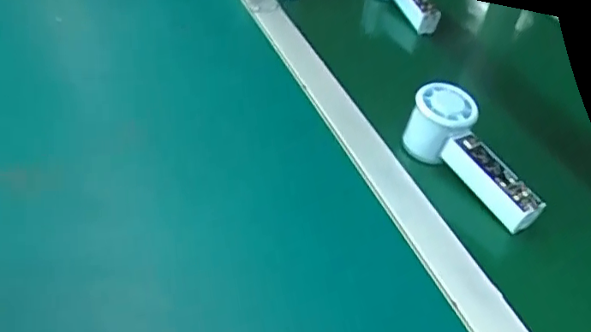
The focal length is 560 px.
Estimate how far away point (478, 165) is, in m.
0.476
